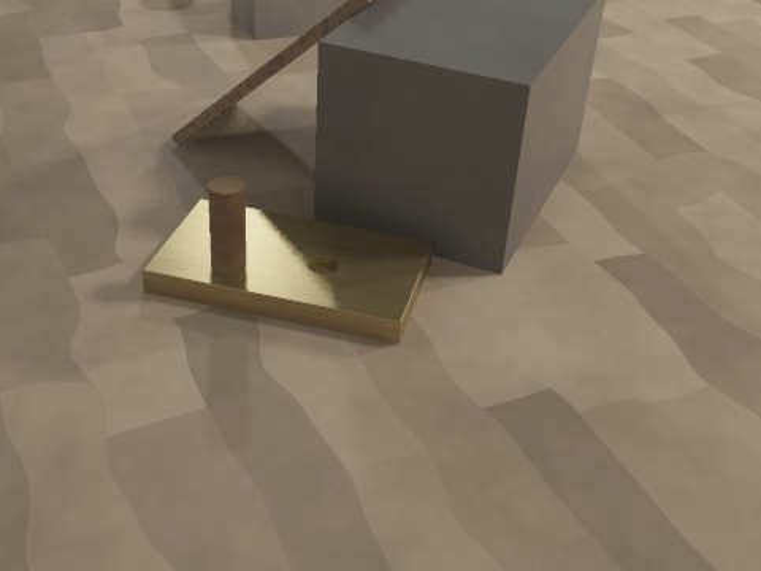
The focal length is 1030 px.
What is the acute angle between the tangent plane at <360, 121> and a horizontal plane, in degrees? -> 90
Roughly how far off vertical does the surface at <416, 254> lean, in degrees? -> 89
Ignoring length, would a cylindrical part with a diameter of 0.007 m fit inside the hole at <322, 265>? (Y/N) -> Y.
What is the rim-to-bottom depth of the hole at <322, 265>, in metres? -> 0.003
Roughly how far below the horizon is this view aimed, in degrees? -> 35
